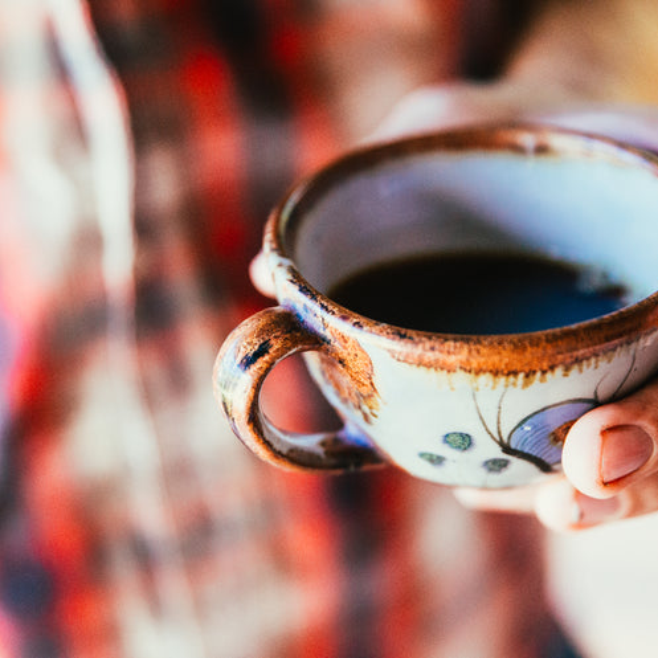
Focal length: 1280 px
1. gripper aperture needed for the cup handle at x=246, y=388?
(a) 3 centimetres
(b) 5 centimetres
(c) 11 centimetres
a
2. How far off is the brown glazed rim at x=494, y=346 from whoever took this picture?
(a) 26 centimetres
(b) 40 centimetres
a
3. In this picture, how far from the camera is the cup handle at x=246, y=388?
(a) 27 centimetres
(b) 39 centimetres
a
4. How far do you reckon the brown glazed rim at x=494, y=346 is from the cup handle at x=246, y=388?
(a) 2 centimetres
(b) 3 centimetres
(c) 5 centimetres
c
